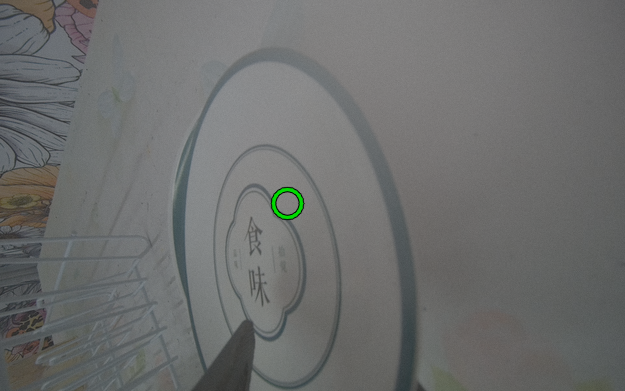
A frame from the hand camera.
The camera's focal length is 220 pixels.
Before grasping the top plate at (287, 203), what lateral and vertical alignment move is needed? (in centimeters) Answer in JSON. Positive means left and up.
{"left_cm": 0.9, "up_cm": 3.6}

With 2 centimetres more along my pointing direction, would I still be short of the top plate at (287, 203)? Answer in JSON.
{"estimate": true}

